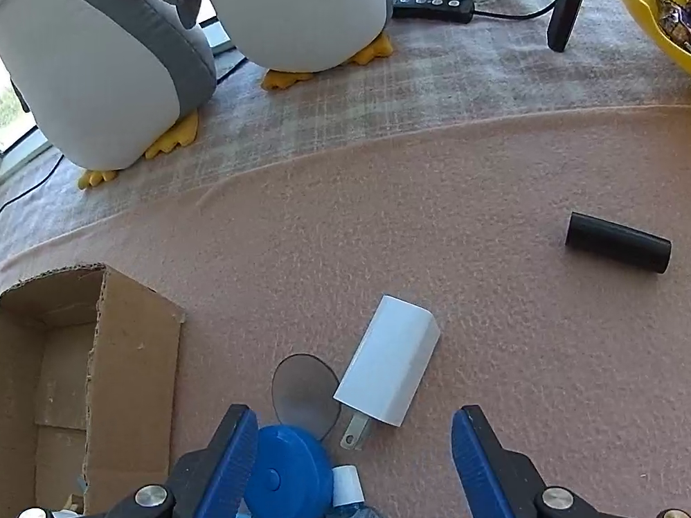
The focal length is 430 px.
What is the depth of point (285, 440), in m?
0.175
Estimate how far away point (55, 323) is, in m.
0.278
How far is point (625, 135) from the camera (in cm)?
19.2
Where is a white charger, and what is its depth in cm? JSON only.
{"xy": [391, 358], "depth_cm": 16.0}
